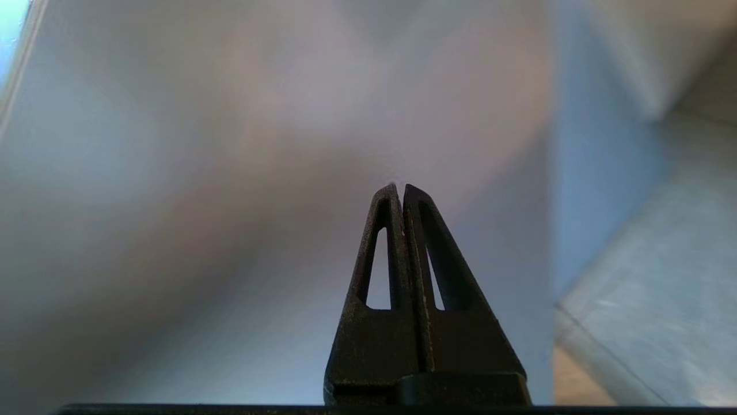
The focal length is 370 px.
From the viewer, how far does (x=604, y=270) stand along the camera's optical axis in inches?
39.36

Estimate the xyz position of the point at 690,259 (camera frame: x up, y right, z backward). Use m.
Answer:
(-0.128, 0.770, -0.885)

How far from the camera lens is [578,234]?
80.8cm

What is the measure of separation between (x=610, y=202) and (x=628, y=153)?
4.76 inches

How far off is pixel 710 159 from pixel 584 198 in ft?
1.504

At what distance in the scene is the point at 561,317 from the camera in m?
1.046

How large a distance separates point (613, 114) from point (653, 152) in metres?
0.257

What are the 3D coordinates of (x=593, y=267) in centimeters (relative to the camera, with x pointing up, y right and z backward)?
(-15.8, 58.7, -96.7)

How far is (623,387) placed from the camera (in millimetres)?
916

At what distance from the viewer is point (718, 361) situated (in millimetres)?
811

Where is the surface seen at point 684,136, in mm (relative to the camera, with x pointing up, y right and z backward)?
(180, 810, -948)

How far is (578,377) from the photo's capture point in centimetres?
99.0

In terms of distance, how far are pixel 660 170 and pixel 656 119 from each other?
7.70 inches

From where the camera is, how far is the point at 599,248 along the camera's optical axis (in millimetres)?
909

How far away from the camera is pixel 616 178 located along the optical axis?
75.2 centimetres

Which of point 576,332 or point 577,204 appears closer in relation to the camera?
point 577,204

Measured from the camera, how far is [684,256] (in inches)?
35.15

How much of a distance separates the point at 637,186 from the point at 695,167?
0.240m

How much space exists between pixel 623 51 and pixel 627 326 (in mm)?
710
